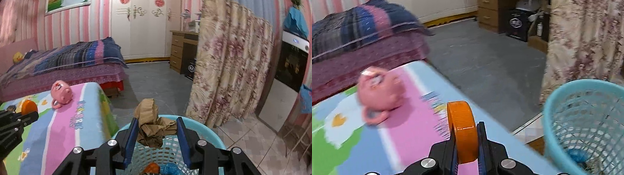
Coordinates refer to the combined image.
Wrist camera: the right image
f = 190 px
Say the depth of the mat located at <420, 99>. No need to be exact. Write numbers in words.

Thirteen inches.

Tell me the distance between the camera and the orange lid located at <462, 130>. No need to be exact. Write numbers in words.

Four inches.

